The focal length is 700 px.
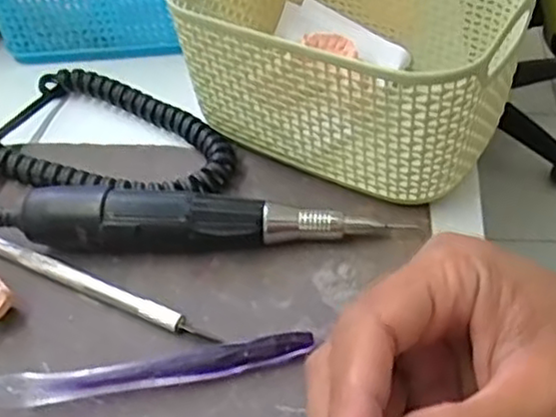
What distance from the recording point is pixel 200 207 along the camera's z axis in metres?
0.315

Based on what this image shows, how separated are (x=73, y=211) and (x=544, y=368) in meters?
0.209

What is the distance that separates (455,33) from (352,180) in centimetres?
11.0

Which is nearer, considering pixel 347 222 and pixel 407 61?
pixel 347 222

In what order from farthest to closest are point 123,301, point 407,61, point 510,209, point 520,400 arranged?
1. point 510,209
2. point 407,61
3. point 123,301
4. point 520,400

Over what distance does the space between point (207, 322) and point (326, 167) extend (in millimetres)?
92

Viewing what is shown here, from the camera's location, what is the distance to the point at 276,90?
318 millimetres

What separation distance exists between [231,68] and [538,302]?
0.601 feet

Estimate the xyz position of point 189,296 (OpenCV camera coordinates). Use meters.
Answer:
(-0.038, 0.038, 0.310)

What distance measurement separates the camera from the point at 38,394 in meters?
0.272

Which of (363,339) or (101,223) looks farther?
(101,223)

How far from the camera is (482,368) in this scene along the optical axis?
0.204 metres

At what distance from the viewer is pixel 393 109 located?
28.6 centimetres

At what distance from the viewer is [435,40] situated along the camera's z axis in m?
0.383

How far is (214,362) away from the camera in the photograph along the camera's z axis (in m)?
0.276

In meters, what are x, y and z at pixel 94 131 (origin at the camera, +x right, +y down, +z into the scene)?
(-0.106, -0.045, 0.413)

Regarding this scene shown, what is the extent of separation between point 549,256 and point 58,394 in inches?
47.91

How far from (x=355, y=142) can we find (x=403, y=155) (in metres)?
0.023

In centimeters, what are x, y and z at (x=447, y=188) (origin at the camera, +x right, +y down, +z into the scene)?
(7.9, -0.9, 32.3)

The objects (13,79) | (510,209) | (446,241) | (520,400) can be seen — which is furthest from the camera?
(510,209)

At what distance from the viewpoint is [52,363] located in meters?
0.295

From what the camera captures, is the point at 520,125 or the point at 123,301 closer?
the point at 123,301

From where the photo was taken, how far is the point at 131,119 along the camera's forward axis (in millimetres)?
403
